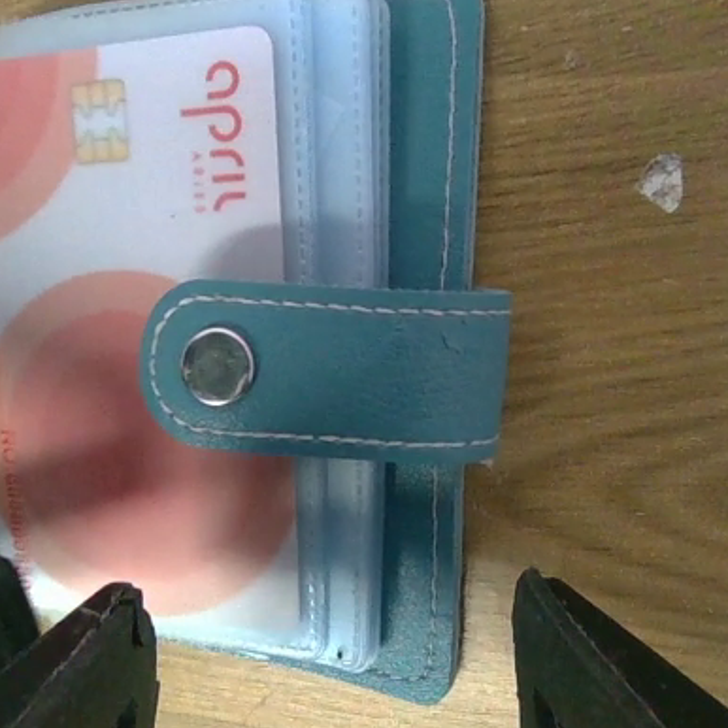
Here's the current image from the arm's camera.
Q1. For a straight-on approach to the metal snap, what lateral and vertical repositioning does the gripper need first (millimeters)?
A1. left: 14 mm and up: 33 mm

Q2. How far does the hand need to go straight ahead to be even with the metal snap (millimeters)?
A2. 11 mm

